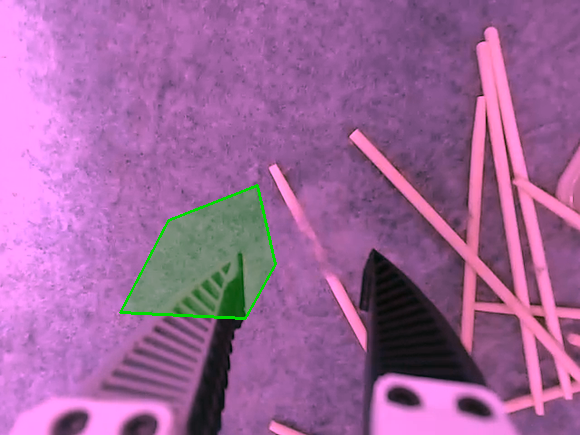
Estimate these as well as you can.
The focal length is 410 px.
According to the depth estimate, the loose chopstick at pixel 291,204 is 7 inches from the camera.
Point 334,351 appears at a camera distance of 8 inches.
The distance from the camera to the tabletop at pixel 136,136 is 7 inches.
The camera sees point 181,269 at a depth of 8 inches.
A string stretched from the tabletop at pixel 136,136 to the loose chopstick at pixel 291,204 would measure 3 inches.
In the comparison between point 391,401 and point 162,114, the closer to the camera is point 391,401.
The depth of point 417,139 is 7 inches.
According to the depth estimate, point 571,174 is 8 inches from the camera.
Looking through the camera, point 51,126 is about 7 inches away.
